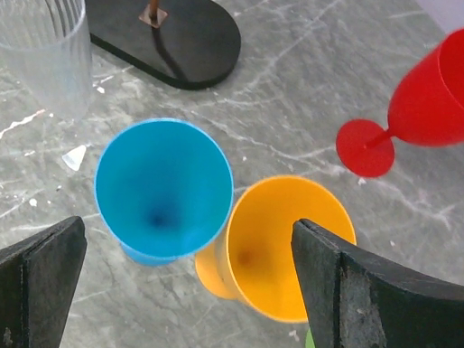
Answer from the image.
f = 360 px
On a slide of this picture viewed from its printed side, which way from the orange cup at (247,266) is the blue cup at (163,179), right or left?

left

If the image centre were the origin and the x-axis pointed right, would the red goblet at (436,105)'s x value be negative or positive?

positive

If this photo were rotated 90 degrees clockwise, would the orange cup at (247,266) end up above or below the blue cup at (163,179)?

below

Is the gripper's horizontal pixel coordinate smaller or larger than the red goblet at (436,105)'s, when x is measured from the right edge of the camera image?

larger

A horizontal line sweeps up the photo from the bottom edge. Which of the orange cup at (247,266) or the red goblet at (436,105) does it touch first?

the orange cup

Suppose the image is rotated 180 degrees. Which of the red goblet at (436,105) or the orange cup at (247,266) would end up nearer the bottom edge?

the red goblet

